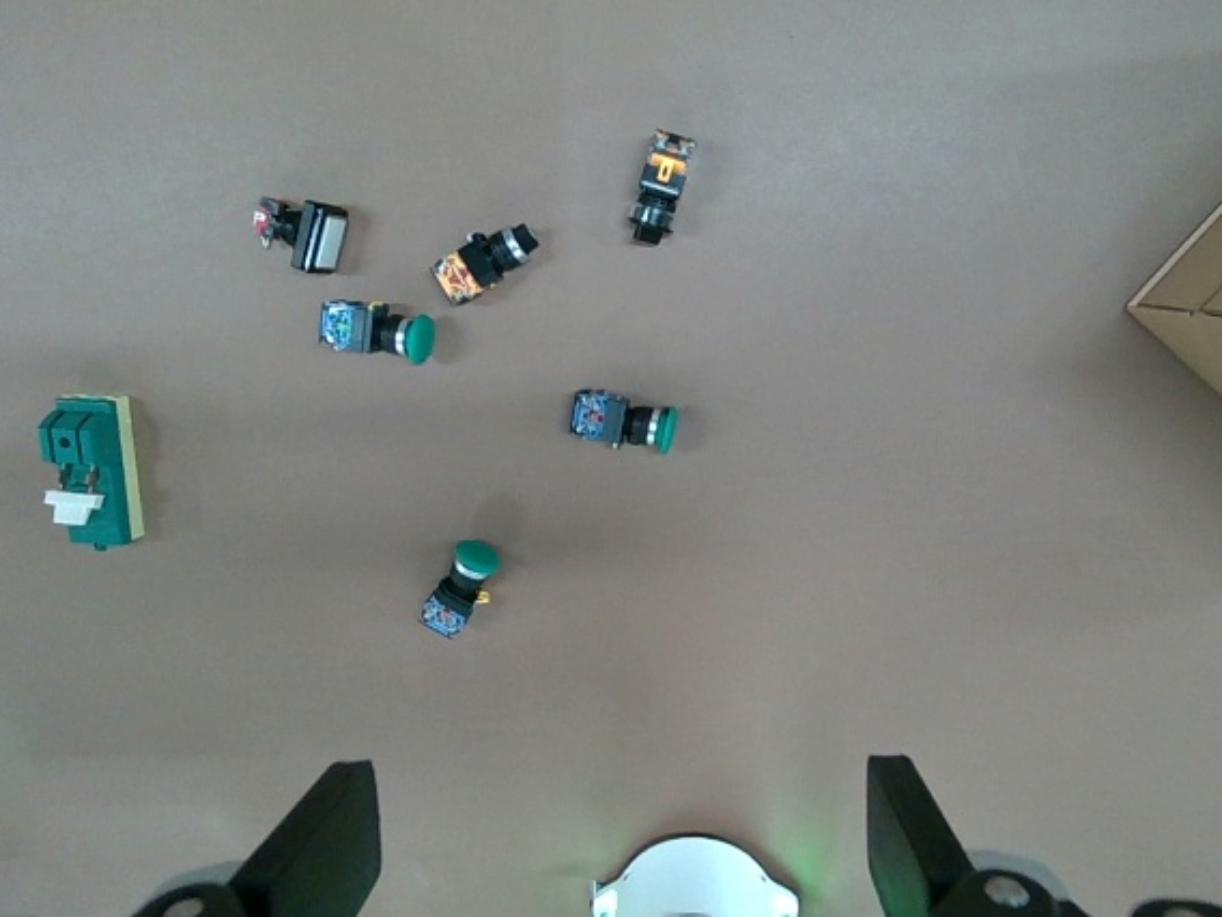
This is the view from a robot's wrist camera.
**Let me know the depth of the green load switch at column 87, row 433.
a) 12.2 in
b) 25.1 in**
b) 25.1 in

